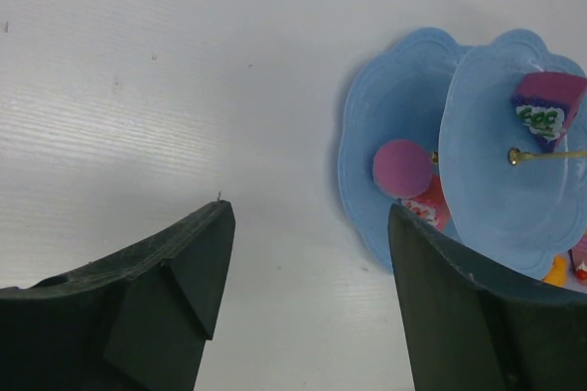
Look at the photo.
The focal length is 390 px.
The axial distance from the jaws to the pink ball at (402, 166) is 15 cm.
Compared with the fingertips, the purple cake at (548, 98) sits off to the side by 18 cm right.
The remaining forward travel before the fingers are even with the purple cake at (548, 98) is 15 cm.
To reach the pink ball at (402, 166), the hand has to go right.
